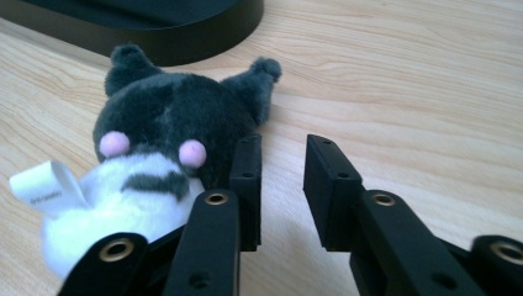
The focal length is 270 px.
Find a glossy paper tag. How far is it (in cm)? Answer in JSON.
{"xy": [45, 185], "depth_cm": 7.5}
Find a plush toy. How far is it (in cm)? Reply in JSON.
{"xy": [177, 117], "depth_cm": 10.7}
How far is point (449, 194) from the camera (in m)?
0.133
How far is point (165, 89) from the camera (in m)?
0.113
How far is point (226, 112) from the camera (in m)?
0.113
